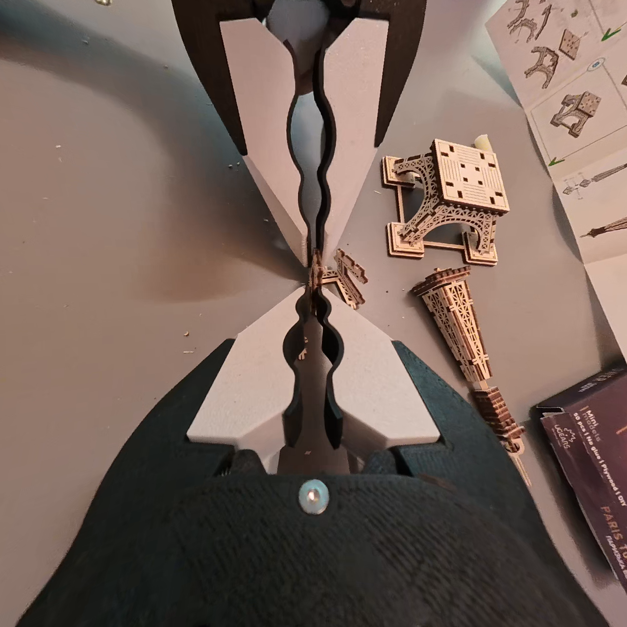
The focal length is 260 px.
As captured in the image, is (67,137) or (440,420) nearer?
(440,420)

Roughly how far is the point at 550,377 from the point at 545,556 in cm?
17.5

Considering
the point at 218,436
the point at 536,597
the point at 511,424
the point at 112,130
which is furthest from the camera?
the point at 112,130

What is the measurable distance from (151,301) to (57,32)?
216 millimetres

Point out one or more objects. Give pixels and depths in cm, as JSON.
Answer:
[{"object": "folded instruction sheet", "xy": [576, 119], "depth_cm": 22.3}]

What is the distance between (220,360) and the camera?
85mm

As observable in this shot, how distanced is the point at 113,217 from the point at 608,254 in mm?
348

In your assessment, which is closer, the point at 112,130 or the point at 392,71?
the point at 392,71

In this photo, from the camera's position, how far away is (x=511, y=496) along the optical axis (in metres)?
0.053

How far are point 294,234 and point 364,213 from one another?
7.4 cm

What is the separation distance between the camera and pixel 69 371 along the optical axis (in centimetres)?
12.9

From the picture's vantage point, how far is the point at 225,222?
0.167m

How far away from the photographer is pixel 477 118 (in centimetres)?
24.2

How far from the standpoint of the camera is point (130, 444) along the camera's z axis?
0.062 meters

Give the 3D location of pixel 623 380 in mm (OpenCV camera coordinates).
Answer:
(194, 42, 164)

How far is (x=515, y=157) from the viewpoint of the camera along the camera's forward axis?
236mm

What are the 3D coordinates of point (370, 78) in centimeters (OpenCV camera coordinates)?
(2.4, -9.7, 10.8)

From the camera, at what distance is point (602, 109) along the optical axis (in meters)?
0.213
